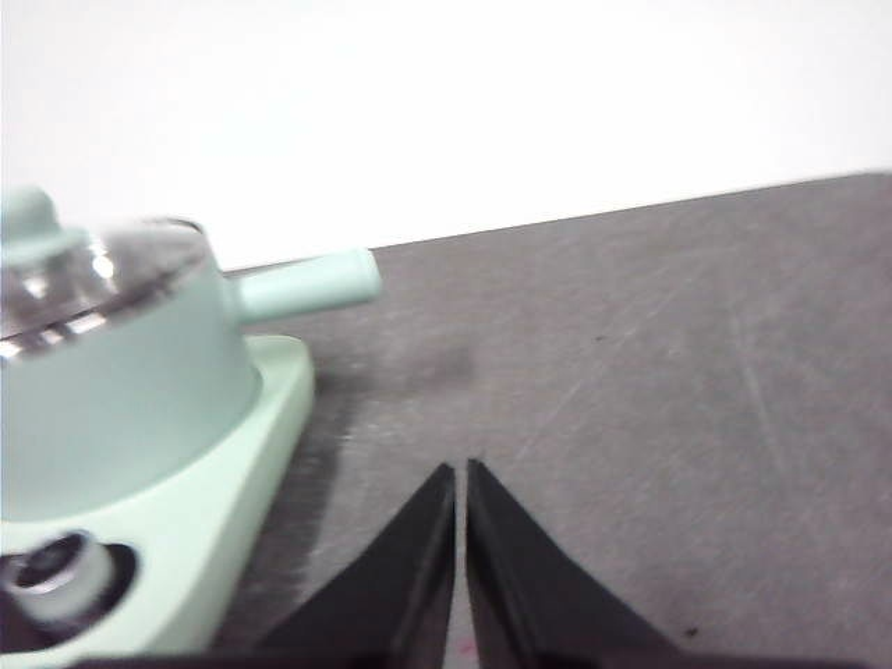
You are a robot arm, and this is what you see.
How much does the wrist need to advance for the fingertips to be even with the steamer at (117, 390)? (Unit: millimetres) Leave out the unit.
150

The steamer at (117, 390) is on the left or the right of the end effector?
left

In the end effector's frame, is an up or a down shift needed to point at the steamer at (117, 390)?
down

